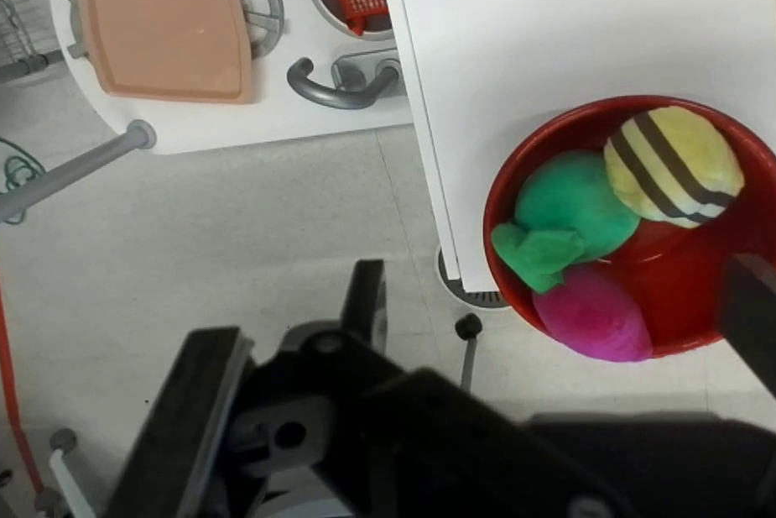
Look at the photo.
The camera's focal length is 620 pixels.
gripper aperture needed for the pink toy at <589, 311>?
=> About 0.045m.
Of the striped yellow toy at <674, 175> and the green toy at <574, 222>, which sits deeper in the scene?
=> The green toy is more distant.
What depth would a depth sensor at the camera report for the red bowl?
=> Around 0.381m.
